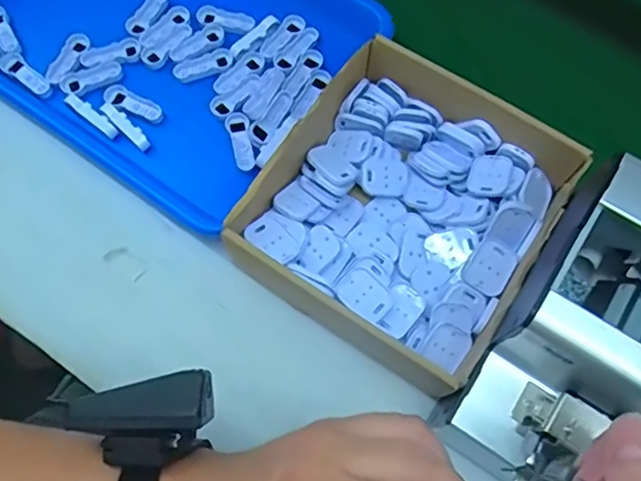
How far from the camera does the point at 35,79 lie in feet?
1.701

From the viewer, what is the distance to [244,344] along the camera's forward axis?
1.459 feet

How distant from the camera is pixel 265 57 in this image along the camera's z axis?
20.30 inches

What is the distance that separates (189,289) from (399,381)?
0.170 metres

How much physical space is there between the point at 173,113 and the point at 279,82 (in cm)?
9.4

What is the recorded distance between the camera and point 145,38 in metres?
0.516

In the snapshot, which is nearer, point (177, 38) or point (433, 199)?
point (433, 199)

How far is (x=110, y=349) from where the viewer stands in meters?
0.433

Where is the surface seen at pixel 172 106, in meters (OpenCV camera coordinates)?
(-0.126, -0.115, 0.509)

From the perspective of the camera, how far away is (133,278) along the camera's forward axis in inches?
17.90

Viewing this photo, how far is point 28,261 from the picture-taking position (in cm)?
45.0

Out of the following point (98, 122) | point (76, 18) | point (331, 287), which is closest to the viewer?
point (331, 287)

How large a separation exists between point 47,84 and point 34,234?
137 mm

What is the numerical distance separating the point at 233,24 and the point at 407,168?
0.204 m

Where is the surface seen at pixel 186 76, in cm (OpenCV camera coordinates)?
(-11.4, -14.0, 50.9)

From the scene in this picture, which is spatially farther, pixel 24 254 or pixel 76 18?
pixel 76 18

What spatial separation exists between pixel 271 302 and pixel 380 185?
0.410ft

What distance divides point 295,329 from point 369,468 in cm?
19.3

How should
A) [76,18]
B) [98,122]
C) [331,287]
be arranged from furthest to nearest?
[76,18]
[98,122]
[331,287]

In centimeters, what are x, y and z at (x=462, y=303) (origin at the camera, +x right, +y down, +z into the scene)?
(9.9, 4.4, 41.7)

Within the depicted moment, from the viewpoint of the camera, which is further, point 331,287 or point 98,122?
point 98,122

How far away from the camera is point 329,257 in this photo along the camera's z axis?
1.455ft

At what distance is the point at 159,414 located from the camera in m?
0.298
